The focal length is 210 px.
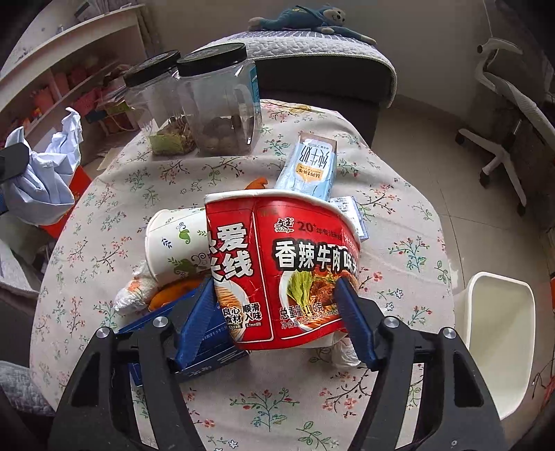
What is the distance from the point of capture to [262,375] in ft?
0.502

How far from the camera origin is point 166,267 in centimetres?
17.0

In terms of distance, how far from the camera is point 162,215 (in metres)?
0.194

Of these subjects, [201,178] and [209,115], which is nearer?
[209,115]

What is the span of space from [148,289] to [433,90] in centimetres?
141.3

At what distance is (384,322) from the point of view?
71mm

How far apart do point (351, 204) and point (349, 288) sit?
143mm

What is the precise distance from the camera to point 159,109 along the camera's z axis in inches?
9.50

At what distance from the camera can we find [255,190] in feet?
0.386

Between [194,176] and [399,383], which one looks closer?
[399,383]

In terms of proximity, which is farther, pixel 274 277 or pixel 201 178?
pixel 201 178

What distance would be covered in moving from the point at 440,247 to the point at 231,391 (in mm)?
276

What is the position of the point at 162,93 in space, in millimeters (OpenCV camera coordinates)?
(-159, -183, 222)

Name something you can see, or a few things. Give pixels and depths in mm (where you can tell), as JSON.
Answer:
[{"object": "dark blue box", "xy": [207, 340]}, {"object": "pale blue milk carton", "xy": [310, 166], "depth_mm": 216}, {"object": "white wrapper wad", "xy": [133, 295], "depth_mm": 166}, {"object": "white bin", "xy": [496, 333]}, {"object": "blue plush toy", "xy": [305, 17]}, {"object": "white paper cup", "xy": [173, 243], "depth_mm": 172}]

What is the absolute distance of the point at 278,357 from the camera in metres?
0.162

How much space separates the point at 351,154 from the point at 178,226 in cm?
25.1

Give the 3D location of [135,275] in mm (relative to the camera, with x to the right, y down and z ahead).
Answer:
(-142, 49, 176)

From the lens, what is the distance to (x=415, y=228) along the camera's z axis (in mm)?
224
